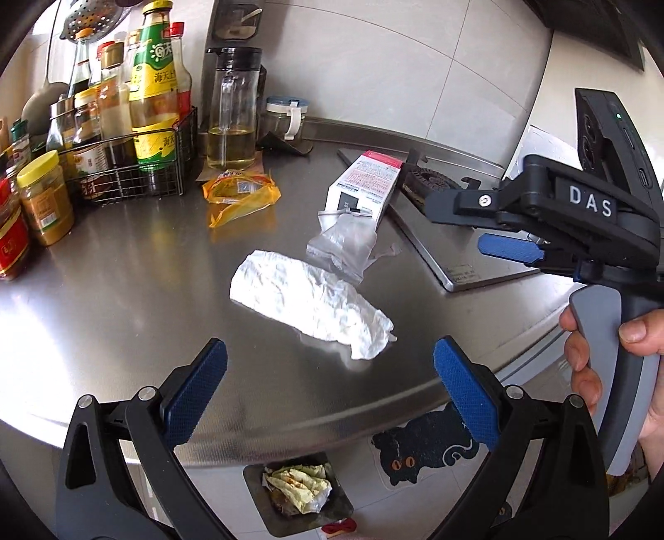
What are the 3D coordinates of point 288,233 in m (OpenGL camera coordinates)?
(-0.048, 0.037, -0.278)

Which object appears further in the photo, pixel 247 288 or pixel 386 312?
pixel 386 312

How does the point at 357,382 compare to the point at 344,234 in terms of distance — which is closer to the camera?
the point at 357,382

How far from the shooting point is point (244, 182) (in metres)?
0.297

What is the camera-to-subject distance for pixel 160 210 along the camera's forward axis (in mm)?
264

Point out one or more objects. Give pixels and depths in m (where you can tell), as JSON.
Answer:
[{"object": "oil jug", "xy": [233, 108], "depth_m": 0.287}, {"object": "yellow wrapper", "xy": [239, 195]}, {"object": "dark bin", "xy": [299, 497]}, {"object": "clear plastic bag", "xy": [342, 245]}, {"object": "crumpled white tissue", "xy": [309, 305], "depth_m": 0.194}, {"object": "black cat mat", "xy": [423, 451], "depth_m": 0.782}]

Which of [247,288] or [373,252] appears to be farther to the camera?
[373,252]

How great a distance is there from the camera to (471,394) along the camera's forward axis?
0.234ft

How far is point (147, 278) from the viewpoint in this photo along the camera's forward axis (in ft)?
0.625

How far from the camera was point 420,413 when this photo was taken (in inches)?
6.38

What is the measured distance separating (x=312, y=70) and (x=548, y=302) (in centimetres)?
65.1

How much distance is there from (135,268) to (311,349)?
7.28 inches

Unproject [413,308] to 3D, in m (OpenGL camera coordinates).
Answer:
(0.079, -0.039, -0.237)

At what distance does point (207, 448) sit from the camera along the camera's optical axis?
11.3cm

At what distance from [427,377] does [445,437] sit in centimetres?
99.2

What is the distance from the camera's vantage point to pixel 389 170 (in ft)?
1.009

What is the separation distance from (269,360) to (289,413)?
0.042 meters

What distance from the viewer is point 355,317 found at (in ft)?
0.602
